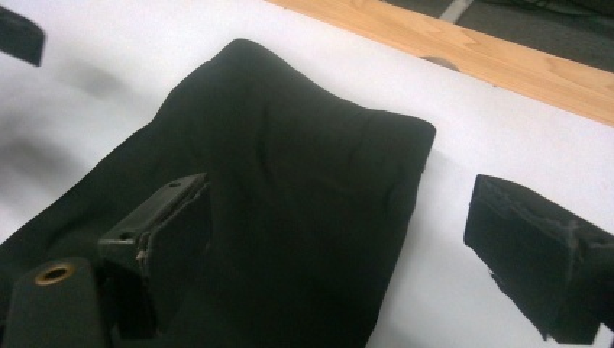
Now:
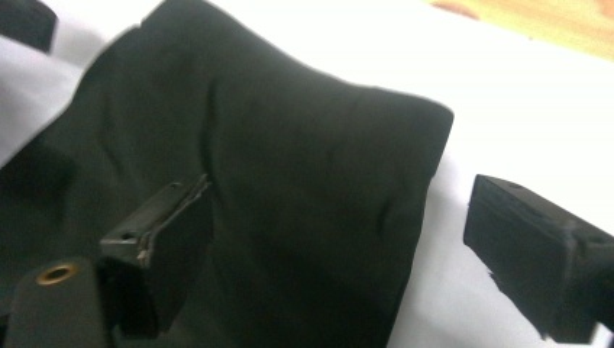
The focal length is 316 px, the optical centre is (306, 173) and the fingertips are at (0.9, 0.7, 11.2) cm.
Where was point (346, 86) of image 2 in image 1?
[363, 109]
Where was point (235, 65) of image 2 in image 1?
[283, 94]
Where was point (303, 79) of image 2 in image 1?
[332, 103]
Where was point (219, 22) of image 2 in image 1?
[272, 61]
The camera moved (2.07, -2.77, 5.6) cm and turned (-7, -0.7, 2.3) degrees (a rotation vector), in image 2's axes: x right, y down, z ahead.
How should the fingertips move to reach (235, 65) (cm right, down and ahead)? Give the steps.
Same point in image 1: (283, 94)
Lens distortion: small
Without the rotation = (283, 94) rotated by (7, 0.7, -2.3) degrees = (282, 53)
Disparity in x = 282 - 235 = 47 px
Pixels from centre = 282 - 306 = -24 px
Depth = (focal length * move right - pixels from centre * move ahead) / disparity = (316 * 2.07 - (-24) * 5.6) / 47 = (654.12 - (-134.4)) / 47 = 788.52 / 47 = 16.8 cm
Right of the camera = (x - centre x) * depth / focal length = (235 - 306) * 16.8 / 316 = -3.8 cm
Down from the camera = (y - centre y) * depth / focal length = (65 - 173) * 16.8 / 316 = -5.7 cm
Offset = (right, down, depth) - fingertips = (-3.8, -5.7, 16.8) - (0.9, 0.7, 11.2) = (-4.7, -6.4, 5.6) cm
Would closing now pinch that exact spot? no
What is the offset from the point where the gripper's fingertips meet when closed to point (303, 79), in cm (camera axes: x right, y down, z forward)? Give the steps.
Same point in image 1: (332, 103)
Lens distortion: small
Without the rotation = (332, 103) rotated by (7, 0.7, -2.3) degrees = (333, 60)
Disparity in x = 333 - 303 = 30 px
Pixels from centre = 333 - 306 = 27 px
Depth = (focal length * move right - pixels from centre * move ahead) / disparity = (316 * 2.07 - 27 * 5.6) / 30 = (654.12 - 151.2) / 30 = 502.92 / 30 = 16.8 cm
Right of the camera = (x - centre x) * depth / focal length = (303 - 306) * 16.8 / 316 = -0.2 cm
Down from the camera = (y - centre y) * depth / focal length = (79 - 173) * 16.8 / 316 = -5.0 cm
Offset = (right, down, depth) - fingertips = (-0.2, -5.0, 16.8) - (0.9, 0.7, 11.2) = (-1.1, -5.7, 5.6) cm
Would closing now pinch that exact spot? no
